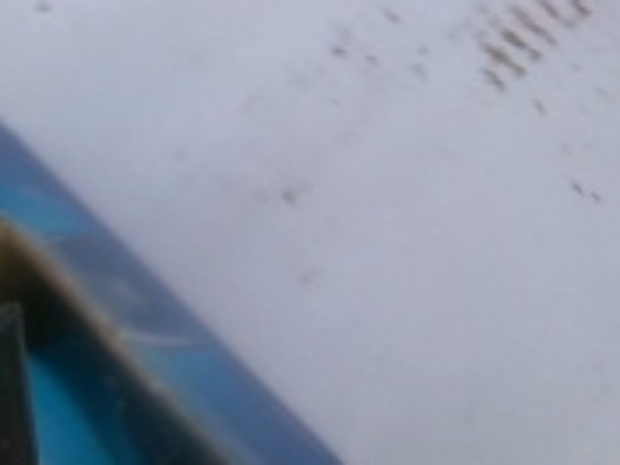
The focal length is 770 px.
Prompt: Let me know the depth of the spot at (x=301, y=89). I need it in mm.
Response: 388 millimetres

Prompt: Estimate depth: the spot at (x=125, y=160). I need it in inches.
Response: 15.1 inches

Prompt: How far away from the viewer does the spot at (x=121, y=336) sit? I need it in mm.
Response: 215 millimetres

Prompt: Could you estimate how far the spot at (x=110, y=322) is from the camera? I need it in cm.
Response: 21.7 centimetres

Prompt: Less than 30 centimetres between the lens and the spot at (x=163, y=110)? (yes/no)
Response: no

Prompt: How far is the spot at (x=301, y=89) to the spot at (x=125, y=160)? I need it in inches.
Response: 3.7 inches

